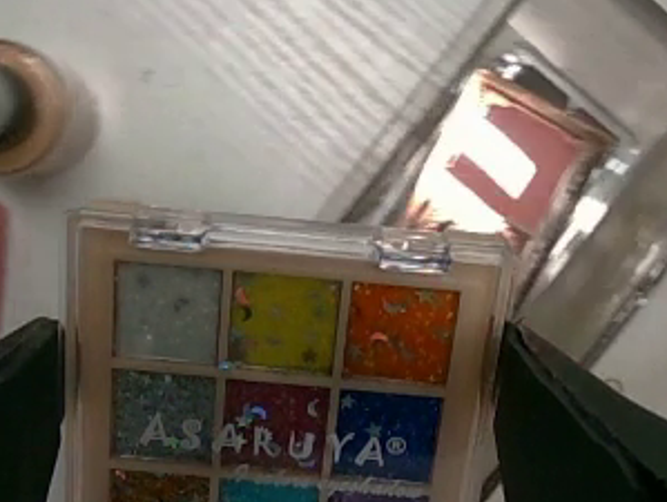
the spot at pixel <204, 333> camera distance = 14.5 cm
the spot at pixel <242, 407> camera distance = 14.9 cm
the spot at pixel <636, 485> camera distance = 8.4 cm
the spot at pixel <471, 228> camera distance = 25.9 cm
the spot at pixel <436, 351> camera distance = 14.7 cm
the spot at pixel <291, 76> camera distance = 28.4 cm
